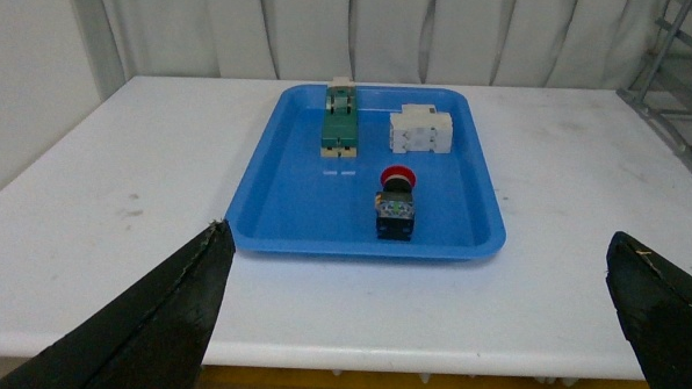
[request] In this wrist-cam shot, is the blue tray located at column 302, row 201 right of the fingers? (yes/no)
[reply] No.
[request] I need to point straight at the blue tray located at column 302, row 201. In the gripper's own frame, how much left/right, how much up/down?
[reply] Left: 8.2 cm; down: 25.2 cm.
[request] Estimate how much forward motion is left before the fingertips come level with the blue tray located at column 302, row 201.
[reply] Approximately 32.4 cm.
